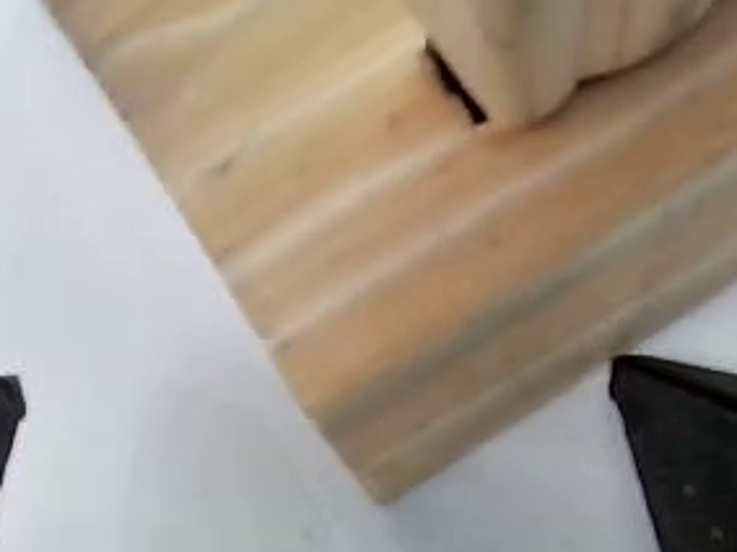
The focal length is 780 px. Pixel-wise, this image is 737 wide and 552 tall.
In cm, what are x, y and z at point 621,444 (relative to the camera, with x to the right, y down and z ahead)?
(3.3, 2.2, 10.6)

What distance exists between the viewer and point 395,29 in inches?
4.71

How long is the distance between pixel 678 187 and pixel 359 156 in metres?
0.04

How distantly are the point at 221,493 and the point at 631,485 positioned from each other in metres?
0.06

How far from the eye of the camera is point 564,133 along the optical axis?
104 millimetres

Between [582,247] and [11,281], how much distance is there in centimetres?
10.2

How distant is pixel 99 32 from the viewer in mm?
136

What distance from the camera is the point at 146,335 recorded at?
0.13 m

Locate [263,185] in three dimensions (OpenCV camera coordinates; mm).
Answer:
(-15, -13, 111)

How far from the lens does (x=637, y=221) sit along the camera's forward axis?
9.8 cm

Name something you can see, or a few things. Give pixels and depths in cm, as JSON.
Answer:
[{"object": "slotted seat board", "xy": [652, 190], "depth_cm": 9.8}]

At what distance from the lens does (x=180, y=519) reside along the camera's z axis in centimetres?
10.9

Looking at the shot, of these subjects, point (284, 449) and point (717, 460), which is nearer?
point (717, 460)

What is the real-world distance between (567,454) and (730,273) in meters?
0.03

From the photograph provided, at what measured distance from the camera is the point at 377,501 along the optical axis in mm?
106

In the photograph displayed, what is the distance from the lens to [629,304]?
0.353 ft

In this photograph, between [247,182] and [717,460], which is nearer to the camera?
[717,460]
